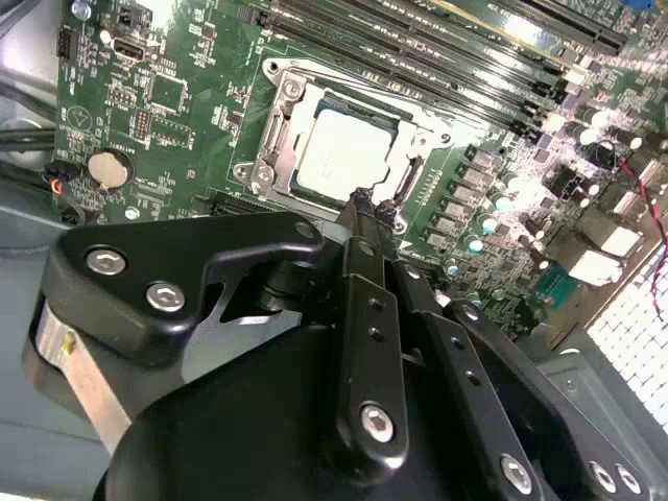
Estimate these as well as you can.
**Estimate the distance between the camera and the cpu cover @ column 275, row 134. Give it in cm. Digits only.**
21.1

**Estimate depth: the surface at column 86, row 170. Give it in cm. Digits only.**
22.5

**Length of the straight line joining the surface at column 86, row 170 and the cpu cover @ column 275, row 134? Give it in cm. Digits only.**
10.8

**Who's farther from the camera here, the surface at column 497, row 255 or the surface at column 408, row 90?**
surface at column 497, row 255

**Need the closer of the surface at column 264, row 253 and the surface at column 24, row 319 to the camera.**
surface at column 264, row 253

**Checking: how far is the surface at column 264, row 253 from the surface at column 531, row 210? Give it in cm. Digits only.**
19.2

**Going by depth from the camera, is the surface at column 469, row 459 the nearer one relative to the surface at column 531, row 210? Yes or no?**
yes

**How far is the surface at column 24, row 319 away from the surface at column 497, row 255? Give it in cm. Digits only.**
28.9

